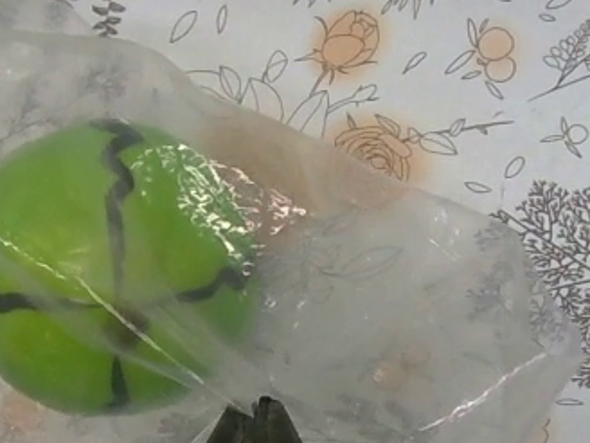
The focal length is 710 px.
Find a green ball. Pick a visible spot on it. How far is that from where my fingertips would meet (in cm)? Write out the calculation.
Where the fingertips would meet: at (256, 417), depth ≈ 14.9 cm
Green ball: at (108, 245), depth ≈ 17.8 cm
Ahead = object depth - fingertip depth = 17.8 - 14.9 = 2.9 cm
Right of the fingertips ≈ -3.7 cm
Down from the fingertips ≈ -3.9 cm
Distance = sqrt(ahead^2 + right^2 + down^2) = sqrt(2.9^2 + (-3.7)^2 + (-3.9)^2) = 6.1 cm
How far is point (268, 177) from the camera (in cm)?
23.2
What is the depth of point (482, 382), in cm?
22.4
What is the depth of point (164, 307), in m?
0.187
